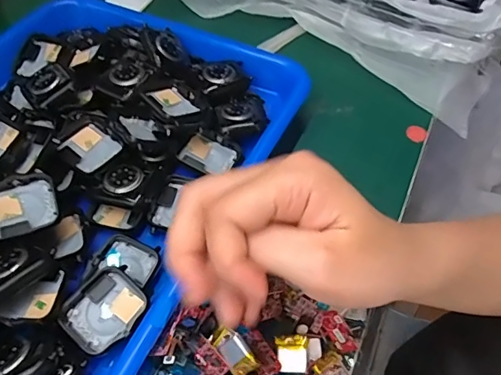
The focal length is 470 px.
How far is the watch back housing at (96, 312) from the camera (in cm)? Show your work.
Opposite edges: (134, 282), (74, 342)
True size ≈ 4.6 cm
Size in the image = sqrt((134 - 74)^2 + (342 - 282)^2) = 85 px
Depth = focal length * true size / size in the image = 470 * 4.6 / 85 = 25.4 cm
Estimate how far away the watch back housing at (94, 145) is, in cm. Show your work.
Opposite edges: (66, 127), (106, 164)
True size ≈ 3.6 cm
Size in the image = sqrt((106 - 66)^2 + (164 - 127)^2) = 54 px
Depth = focal length * true size / size in the image = 470 * 3.6 / 54 = 31.3 cm
